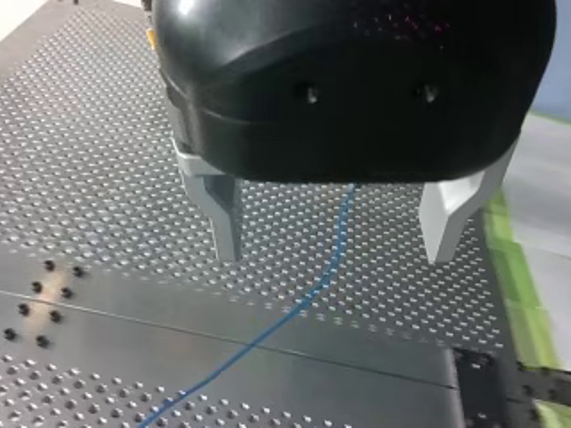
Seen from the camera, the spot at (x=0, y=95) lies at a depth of 30.8 inches.
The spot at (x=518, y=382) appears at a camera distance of 23.2 inches.
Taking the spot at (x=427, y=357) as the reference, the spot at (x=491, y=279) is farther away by 4.6 inches.
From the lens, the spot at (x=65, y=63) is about 34.6 inches away.
